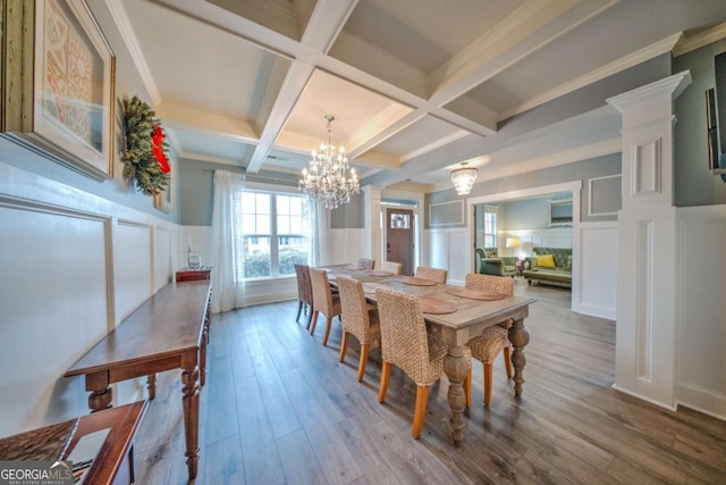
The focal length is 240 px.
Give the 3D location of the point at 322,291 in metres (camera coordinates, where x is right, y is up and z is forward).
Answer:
(-0.45, -0.55, 2.72)

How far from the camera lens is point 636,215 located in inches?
71.9

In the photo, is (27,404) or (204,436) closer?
(27,404)

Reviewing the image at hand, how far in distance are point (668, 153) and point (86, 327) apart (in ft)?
11.6

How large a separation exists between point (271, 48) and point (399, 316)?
186 cm

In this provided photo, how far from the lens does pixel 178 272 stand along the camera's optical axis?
2932 mm

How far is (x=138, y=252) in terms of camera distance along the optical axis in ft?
5.82

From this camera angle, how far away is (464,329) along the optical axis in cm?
143

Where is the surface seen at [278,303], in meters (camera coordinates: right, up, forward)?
(-1.56, -1.13, 4.48)

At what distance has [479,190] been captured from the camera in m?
5.21

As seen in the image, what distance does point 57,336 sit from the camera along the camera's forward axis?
0.89 meters

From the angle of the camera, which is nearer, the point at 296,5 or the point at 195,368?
the point at 195,368

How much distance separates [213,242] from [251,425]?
3117mm

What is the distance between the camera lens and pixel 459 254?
18.6 ft

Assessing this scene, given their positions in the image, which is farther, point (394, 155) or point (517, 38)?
point (394, 155)

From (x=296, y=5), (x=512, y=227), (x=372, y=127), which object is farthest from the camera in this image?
(x=512, y=227)

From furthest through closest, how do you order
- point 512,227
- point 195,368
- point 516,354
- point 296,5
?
point 512,227 → point 516,354 → point 296,5 → point 195,368

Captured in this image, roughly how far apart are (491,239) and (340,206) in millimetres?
5576

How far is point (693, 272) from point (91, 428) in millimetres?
3203

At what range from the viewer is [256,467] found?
4.31 feet

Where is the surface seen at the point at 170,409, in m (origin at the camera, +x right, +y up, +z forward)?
(-1.41, -1.22, 1.77)

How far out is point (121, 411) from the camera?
0.67m

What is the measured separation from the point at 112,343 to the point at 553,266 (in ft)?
25.1
